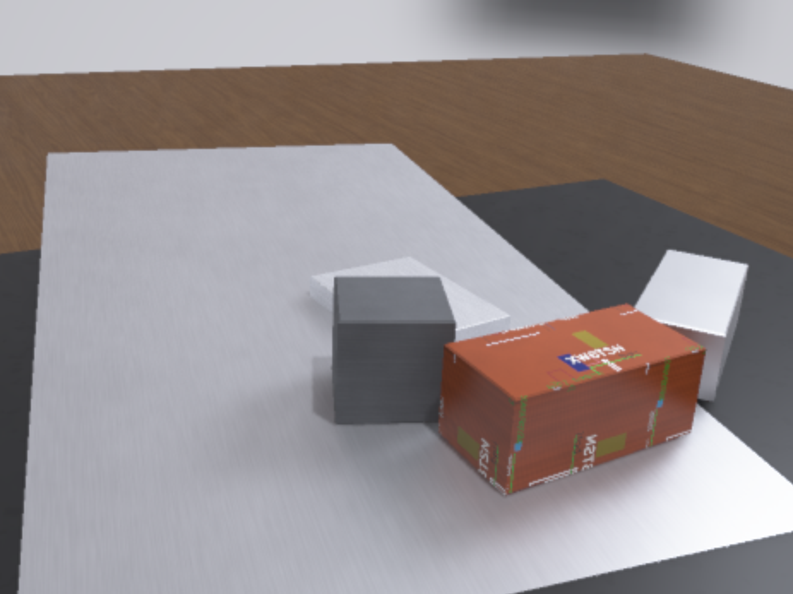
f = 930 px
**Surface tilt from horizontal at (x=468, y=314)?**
0°

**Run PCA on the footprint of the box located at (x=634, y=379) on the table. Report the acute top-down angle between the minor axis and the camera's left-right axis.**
60°

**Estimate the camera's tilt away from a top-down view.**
66°

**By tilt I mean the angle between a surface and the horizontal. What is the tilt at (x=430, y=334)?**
90°

